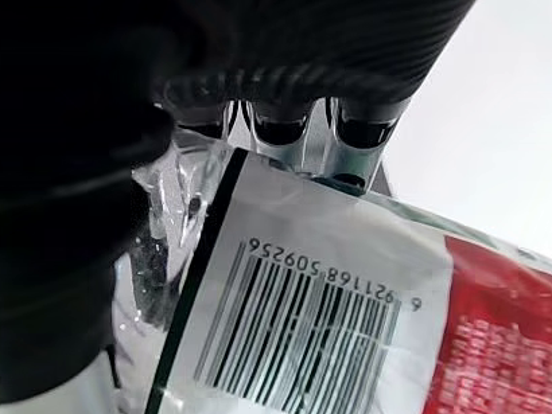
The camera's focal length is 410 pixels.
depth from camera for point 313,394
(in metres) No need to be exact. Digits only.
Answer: 0.08
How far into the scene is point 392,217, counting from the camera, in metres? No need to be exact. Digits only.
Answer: 0.10
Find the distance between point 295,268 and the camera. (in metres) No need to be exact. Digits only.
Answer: 0.08
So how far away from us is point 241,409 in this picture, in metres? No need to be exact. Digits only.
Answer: 0.08
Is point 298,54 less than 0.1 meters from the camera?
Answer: yes
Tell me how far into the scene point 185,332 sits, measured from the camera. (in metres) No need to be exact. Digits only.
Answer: 0.08
